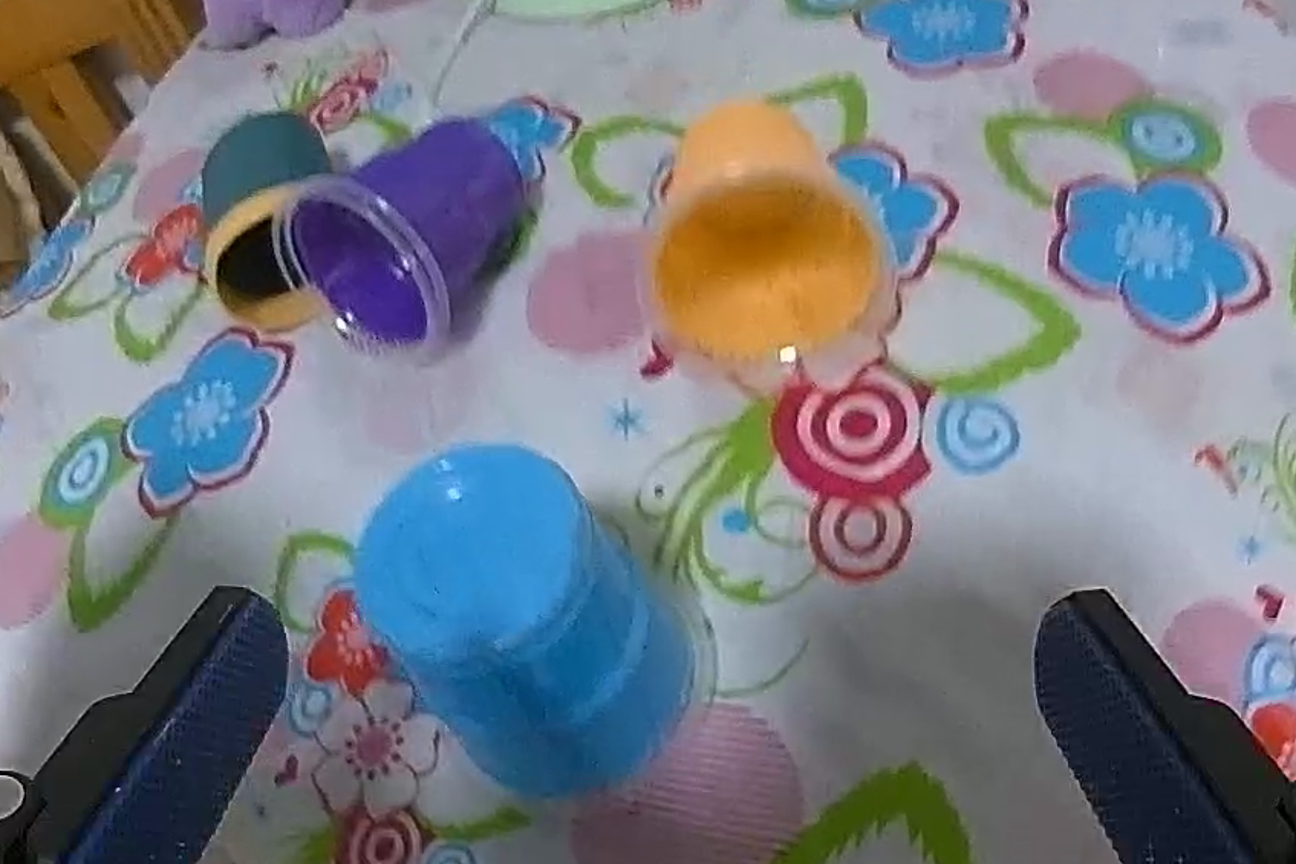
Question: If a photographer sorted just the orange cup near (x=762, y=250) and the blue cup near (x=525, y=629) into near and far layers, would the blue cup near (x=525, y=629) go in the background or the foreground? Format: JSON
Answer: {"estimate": "the foreground"}

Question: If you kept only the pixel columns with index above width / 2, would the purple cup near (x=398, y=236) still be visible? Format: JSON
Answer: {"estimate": "no"}

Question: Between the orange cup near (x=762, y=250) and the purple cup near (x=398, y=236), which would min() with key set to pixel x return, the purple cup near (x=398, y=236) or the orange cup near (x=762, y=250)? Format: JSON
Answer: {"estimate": "the purple cup"}

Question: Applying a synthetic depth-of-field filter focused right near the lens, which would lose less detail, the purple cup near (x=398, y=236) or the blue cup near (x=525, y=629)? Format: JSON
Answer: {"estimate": "the blue cup"}

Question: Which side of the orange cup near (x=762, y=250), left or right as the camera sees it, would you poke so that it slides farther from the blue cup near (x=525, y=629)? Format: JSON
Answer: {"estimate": "left"}

